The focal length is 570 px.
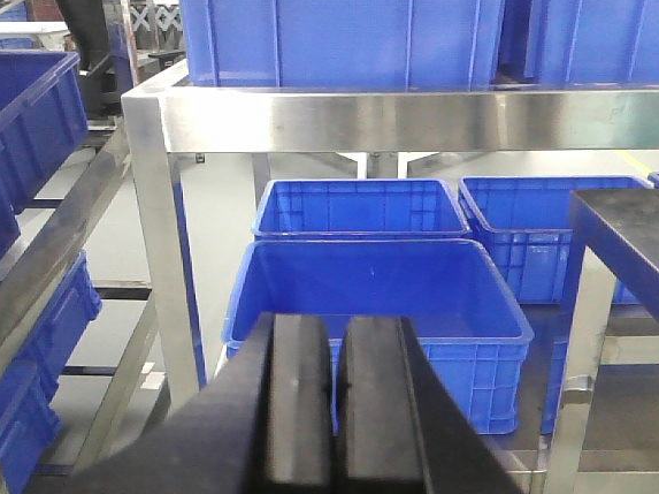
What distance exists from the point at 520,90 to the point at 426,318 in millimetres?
583

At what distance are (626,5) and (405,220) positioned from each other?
0.815 meters

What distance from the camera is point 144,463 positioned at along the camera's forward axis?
0.222 ft

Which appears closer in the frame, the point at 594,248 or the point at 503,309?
the point at 594,248

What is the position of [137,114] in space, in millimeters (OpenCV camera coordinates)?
(-186, -128, 547)

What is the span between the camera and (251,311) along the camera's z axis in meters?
0.905

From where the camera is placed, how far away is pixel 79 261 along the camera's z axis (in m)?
1.201

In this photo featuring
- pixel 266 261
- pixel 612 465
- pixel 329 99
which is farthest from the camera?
pixel 266 261

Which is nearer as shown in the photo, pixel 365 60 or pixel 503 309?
pixel 365 60

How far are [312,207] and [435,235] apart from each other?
0.387 m

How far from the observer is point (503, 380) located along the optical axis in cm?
80.7

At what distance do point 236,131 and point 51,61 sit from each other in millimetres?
778

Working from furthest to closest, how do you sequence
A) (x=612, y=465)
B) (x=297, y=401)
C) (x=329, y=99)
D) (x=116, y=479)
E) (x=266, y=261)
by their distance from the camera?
1. (x=266, y=261)
2. (x=612, y=465)
3. (x=329, y=99)
4. (x=297, y=401)
5. (x=116, y=479)

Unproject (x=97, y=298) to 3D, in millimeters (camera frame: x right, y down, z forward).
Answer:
(-528, 117, 1294)

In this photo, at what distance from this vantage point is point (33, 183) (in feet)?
3.255

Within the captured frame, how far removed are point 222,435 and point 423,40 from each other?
55.4 centimetres

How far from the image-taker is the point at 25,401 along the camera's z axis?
37.21 inches

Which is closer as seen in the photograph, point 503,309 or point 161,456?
point 161,456

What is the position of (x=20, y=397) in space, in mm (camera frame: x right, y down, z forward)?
(-496, 241, 918)

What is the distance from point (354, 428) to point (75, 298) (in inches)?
48.33

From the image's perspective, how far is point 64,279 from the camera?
1142 millimetres

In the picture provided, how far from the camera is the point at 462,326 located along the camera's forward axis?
3.389 ft

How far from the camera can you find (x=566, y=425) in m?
0.735
